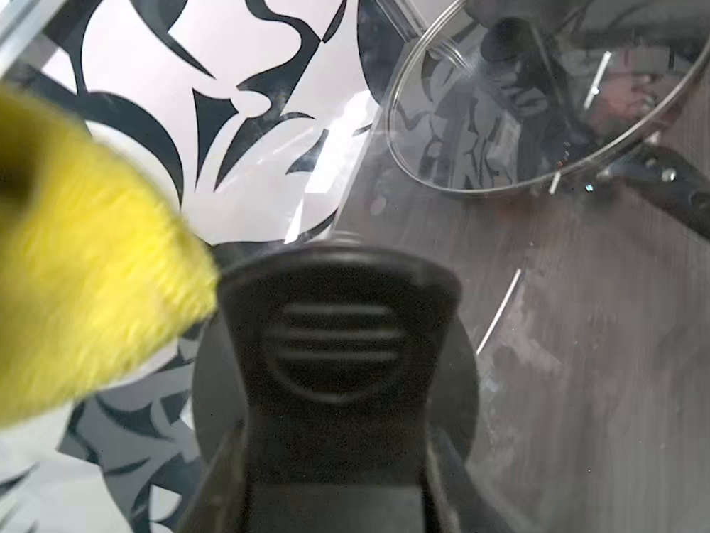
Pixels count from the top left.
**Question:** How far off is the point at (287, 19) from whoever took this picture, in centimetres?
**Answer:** Maybe 63.1 centimetres.

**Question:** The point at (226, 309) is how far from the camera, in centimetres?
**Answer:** About 7.8 centimetres.

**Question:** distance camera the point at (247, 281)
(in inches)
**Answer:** Somewhere near 3.0 inches.

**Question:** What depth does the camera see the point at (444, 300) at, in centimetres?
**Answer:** 8.1 centimetres.

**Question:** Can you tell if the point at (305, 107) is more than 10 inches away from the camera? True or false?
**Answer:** True.

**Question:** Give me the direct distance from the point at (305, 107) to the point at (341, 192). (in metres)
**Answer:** Just about 0.129 metres.

